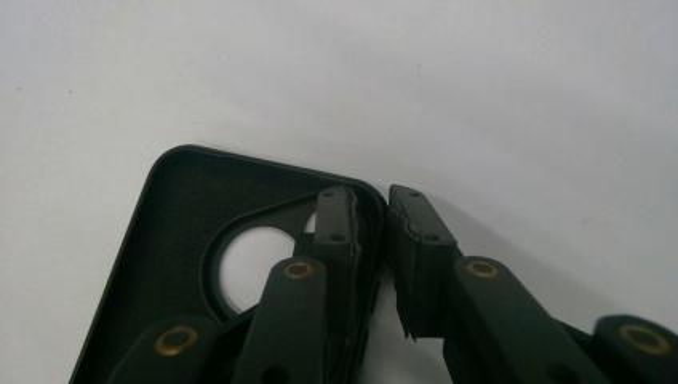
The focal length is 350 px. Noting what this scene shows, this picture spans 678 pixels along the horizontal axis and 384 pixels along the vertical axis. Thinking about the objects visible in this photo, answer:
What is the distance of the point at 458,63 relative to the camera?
0.126 m

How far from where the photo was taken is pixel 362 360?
98 millimetres

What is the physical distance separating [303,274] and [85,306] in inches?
3.78

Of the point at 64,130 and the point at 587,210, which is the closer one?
the point at 587,210

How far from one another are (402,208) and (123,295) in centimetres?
8.0

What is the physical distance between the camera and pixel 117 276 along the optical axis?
0.100 metres

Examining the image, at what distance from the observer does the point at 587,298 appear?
102 mm

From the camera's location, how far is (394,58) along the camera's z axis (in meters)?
0.129

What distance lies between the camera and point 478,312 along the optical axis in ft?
0.183

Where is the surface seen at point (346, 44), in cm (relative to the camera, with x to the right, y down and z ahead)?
(0.3, -5.6, 13.2)

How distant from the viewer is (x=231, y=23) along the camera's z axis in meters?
0.140

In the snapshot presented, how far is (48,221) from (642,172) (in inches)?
8.01

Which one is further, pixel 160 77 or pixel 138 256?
pixel 160 77

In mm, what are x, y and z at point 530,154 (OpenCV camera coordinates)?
(63, -12, 115)

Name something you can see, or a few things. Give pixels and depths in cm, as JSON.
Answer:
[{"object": "phone case", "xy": [175, 240], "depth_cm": 9.7}]

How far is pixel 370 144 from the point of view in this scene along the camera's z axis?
0.121m

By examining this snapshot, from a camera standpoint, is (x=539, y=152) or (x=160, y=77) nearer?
(x=539, y=152)

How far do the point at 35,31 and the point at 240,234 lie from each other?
0.142 meters
